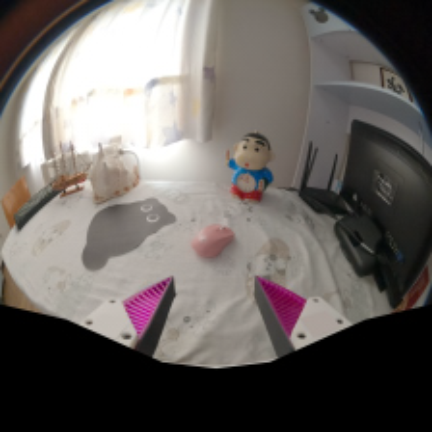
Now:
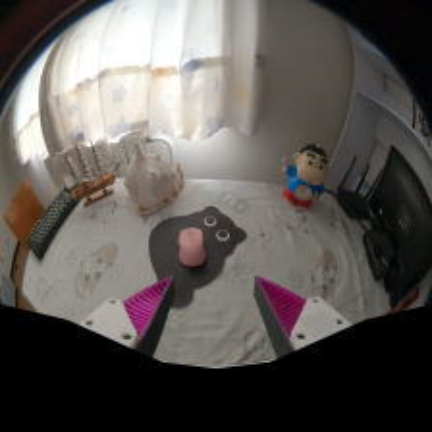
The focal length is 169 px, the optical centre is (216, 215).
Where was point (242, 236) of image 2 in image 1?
[171, 219]
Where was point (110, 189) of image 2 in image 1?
[82, 186]
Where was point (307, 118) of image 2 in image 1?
[264, 123]
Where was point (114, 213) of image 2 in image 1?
[78, 201]
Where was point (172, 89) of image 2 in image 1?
[138, 106]
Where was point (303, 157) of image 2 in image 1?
[241, 144]
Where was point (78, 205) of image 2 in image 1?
[56, 196]
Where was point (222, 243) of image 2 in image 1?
[149, 224]
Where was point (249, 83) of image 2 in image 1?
[199, 94]
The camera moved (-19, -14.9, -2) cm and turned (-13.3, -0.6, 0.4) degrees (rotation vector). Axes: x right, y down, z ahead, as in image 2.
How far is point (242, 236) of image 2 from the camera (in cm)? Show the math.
Match in image 1: (171, 219)
Lens distortion: small
Corrected for the turn = (171, 219) rotated by (13.3, 0.6, -0.4) degrees = (172, 180)
Shift in x = 172 - 242 = -70 px
Pixels from centre = 172 - 216 = -44 px
Depth = (focal length × move right - pixels from centre × move ahead) / shift = (169 × (-19) - (-44) × (-2)) / (-70) = (-3211 - 88) / (-70) = -3299 / (-70) = 47.1 cm
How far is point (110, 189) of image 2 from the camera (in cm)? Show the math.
Match in image 1: (82, 186)
Lens distortion: too large to triangulate
Estimated depth ≈ 52.9 cm
